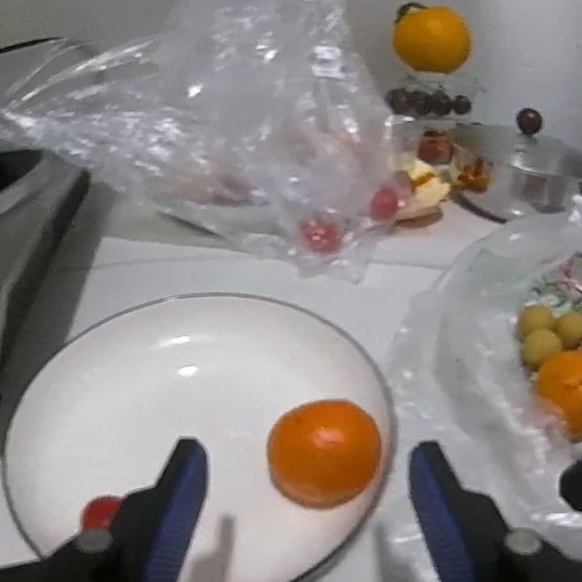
- Asked which side of the steel pot lid the orange at (325, 442) is on, which answer would be a lie, right or left?
1) left 2) right
- 2
- If the orange at (325, 442) gets picked up only if it is not closer to the camera than the steel pot lid, does the orange at (325, 442) get picked up?
1) no 2) yes
- 1
- Suppose the orange at (325, 442) is centered in the frame; which way should the camera turn to center the steel pot lid instead, right or left?
1) left 2) right
- 2
- If I flick the white plate at (170, 392) sideways toward whichever left-or-right border of the image is farthest, does it go right or left?
1) right 2) left
- 1
